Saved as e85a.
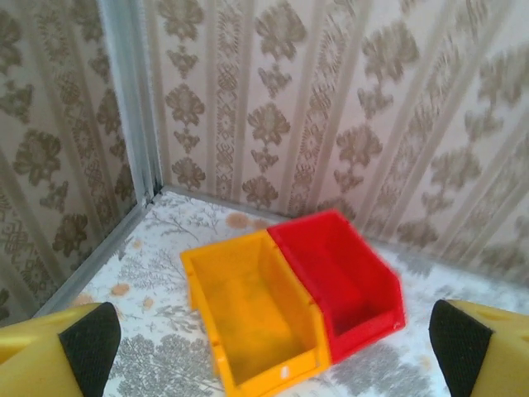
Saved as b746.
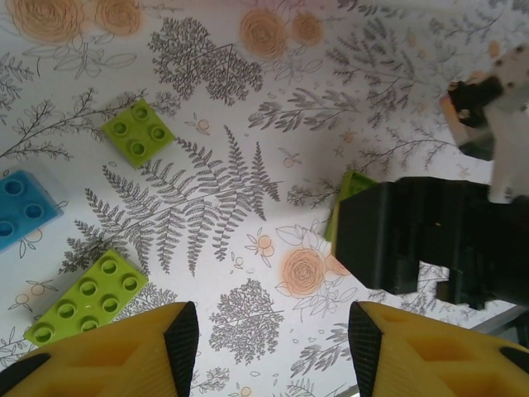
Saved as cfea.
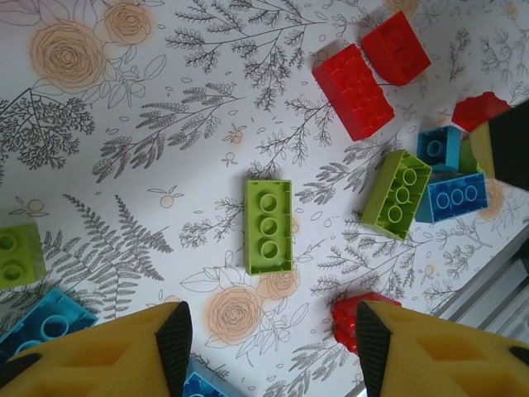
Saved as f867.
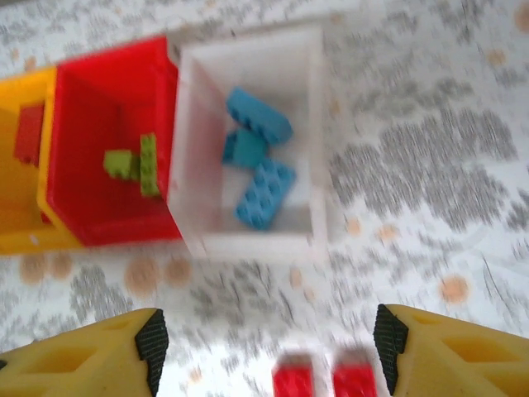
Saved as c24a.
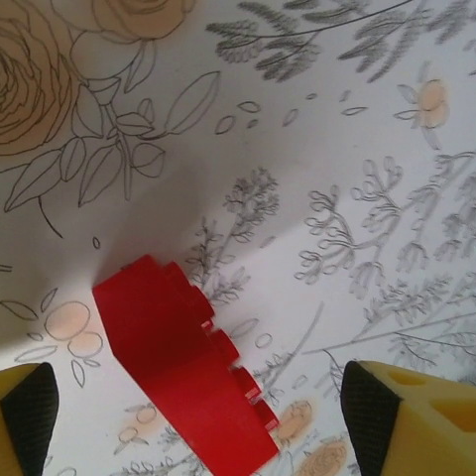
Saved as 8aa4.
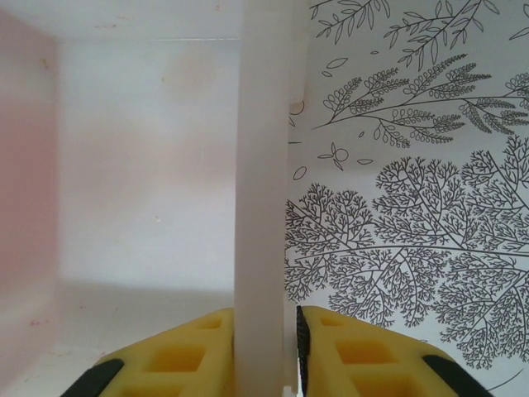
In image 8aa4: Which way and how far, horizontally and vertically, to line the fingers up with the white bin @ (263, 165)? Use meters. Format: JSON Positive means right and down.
{"right_m": -0.002, "down_m": -0.050}
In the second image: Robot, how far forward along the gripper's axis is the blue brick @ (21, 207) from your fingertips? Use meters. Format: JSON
{"value_m": 0.087}
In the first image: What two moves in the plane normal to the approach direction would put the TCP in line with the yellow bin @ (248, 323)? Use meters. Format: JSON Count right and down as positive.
{"right_m": -0.027, "down_m": 0.253}
